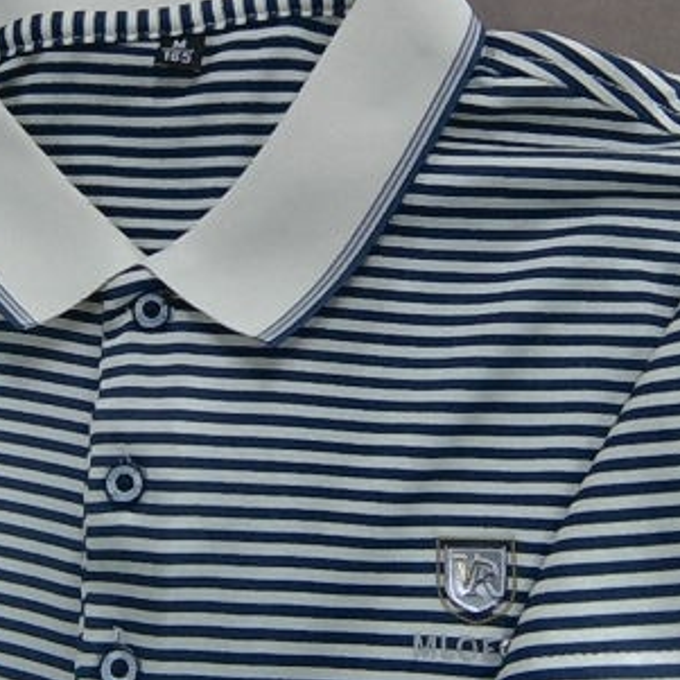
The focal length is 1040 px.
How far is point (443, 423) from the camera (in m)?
0.281
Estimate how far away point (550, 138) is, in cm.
29.5
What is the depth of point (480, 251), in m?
0.293
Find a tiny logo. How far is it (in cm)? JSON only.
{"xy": [475, 570], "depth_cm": 27.2}
